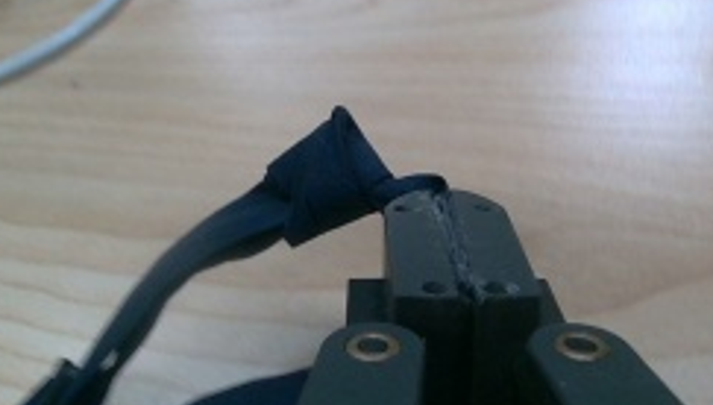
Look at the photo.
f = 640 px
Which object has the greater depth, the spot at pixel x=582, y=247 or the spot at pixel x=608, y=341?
The spot at pixel x=582, y=247, I'd say.
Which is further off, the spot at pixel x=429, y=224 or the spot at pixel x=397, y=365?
The spot at pixel x=429, y=224, I'd say.
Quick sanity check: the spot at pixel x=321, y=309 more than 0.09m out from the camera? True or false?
True.
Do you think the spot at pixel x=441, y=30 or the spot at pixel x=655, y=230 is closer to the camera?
It's the spot at pixel x=655, y=230.
